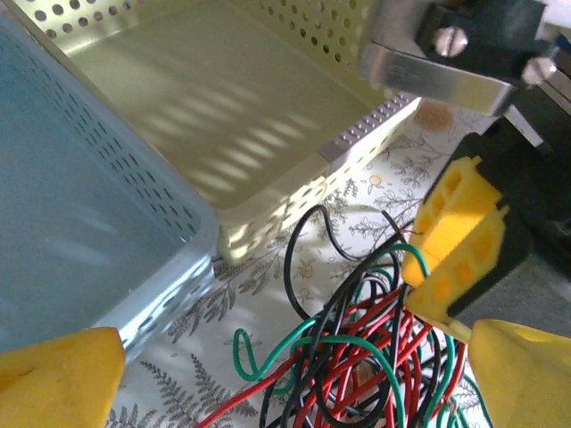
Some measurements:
**Quick one: depth of the table at pixel [259, 276]? Answer in cm. Write "skip" for anything that's not in the picture.**
~22.8 centimetres

